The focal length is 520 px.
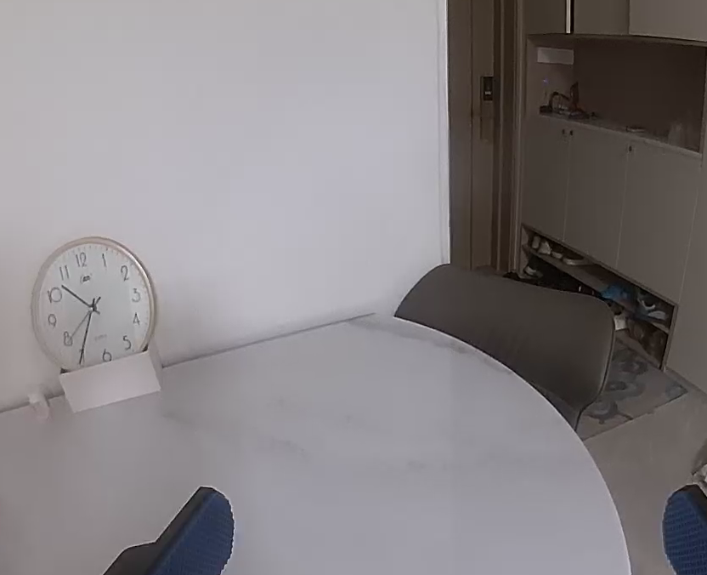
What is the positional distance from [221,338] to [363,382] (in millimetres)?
326

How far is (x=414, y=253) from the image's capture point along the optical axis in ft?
3.665

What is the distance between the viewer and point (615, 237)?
214.6cm

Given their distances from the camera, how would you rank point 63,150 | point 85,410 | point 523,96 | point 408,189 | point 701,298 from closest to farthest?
point 63,150
point 85,410
point 408,189
point 701,298
point 523,96

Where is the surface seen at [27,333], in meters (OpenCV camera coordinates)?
(-0.642, 0.066, 0.881)

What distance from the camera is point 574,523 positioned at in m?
0.554

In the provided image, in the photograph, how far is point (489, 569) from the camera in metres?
0.514

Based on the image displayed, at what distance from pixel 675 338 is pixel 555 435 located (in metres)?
1.562

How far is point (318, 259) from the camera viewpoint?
1.043 m

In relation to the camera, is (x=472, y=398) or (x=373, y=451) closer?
(x=373, y=451)

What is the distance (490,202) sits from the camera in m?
3.002

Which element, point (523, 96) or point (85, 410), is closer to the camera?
point (85, 410)

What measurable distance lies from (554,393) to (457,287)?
0.309 meters

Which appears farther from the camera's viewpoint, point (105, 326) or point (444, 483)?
point (105, 326)

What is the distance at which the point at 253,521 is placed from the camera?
62.5cm

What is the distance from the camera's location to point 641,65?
1950mm

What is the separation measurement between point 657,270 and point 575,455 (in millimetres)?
1610

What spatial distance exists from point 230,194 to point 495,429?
0.610 m

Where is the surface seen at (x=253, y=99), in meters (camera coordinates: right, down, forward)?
(-0.184, -0.332, 0.880)

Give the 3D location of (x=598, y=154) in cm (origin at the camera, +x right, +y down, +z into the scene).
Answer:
(107.9, -63.0, 214.5)

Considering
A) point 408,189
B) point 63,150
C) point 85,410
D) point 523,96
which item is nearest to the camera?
point 63,150

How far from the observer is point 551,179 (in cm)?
254.3

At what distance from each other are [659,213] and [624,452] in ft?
3.208
